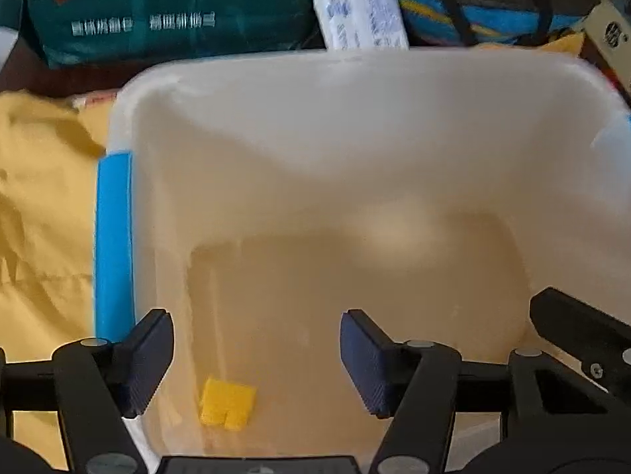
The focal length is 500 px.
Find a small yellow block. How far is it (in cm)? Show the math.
Pixel: (228, 403)
Opposite edges: (199, 399), (252, 412)
Apparent size = sqrt((252 - 199)^2 + (412 - 399)^2) = 55 px
Real size: about 3.1 cm
Distance from the camera = focal length * real size / apparent size = 500 * 3.1 / 55 = 28.2 cm
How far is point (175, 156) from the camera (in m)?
0.246
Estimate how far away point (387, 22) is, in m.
0.393
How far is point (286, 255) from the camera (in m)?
0.326
